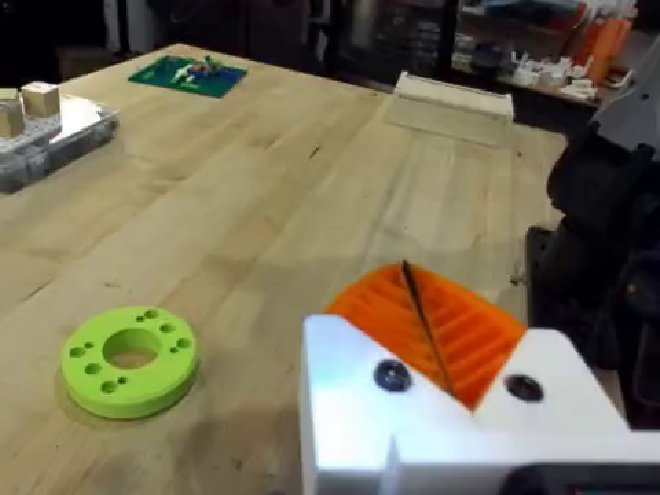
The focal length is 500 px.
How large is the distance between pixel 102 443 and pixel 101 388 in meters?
0.032

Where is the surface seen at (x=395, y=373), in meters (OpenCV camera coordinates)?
(0.015, 0.029, 0.116)

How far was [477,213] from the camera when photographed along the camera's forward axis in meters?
0.606

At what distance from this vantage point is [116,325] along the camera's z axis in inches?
13.20

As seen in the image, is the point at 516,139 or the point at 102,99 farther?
the point at 516,139

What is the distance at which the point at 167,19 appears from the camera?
2040 mm

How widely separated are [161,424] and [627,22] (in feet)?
6.964

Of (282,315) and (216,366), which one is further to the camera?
(282,315)

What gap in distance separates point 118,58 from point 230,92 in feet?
5.201

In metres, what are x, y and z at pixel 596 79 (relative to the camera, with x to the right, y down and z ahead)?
(0.959, -0.610, 1.924)

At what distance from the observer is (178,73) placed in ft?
2.727

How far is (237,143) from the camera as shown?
25.87 inches

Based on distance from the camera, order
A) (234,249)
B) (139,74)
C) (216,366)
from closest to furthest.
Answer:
(216,366), (234,249), (139,74)

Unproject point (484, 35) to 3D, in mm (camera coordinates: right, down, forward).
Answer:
(559, -774, 1898)

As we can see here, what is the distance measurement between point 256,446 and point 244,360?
6.9 cm

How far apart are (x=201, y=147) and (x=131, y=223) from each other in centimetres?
19.5

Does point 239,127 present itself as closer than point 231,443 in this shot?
No

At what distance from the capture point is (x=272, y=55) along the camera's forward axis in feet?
6.558

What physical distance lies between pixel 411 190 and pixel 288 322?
297 millimetres

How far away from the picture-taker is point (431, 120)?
2.755 ft

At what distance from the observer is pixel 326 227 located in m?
0.524

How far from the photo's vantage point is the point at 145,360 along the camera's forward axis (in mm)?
333

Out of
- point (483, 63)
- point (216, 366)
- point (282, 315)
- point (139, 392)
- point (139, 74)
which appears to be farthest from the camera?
point (483, 63)
